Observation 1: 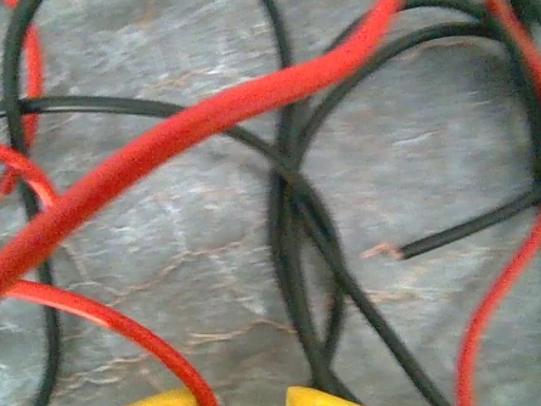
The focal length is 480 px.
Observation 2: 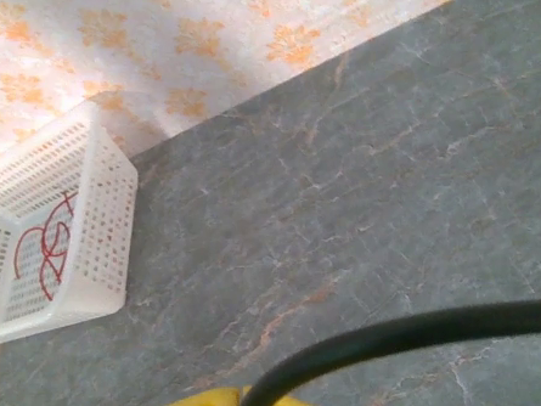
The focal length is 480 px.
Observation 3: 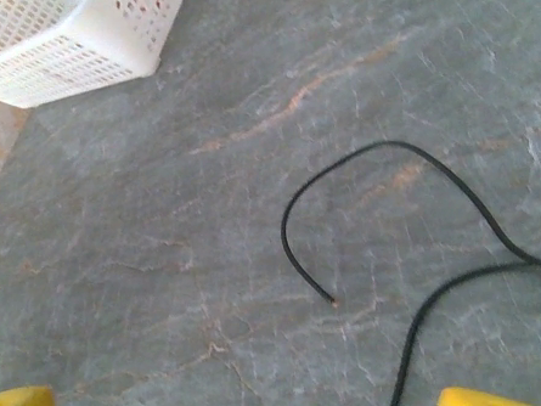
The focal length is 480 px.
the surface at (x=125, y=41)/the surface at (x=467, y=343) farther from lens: the surface at (x=125, y=41)
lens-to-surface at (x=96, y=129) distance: 49.9 centimeters
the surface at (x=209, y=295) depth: 30.6 centimeters
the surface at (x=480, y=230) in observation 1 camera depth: 11.7 centimeters
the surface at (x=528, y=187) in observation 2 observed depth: 34.3 centimeters
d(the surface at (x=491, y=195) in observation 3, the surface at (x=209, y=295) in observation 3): 17.5 centimeters
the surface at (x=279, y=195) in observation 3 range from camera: 31.3 centimeters
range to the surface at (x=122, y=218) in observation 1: 10.8 centimeters
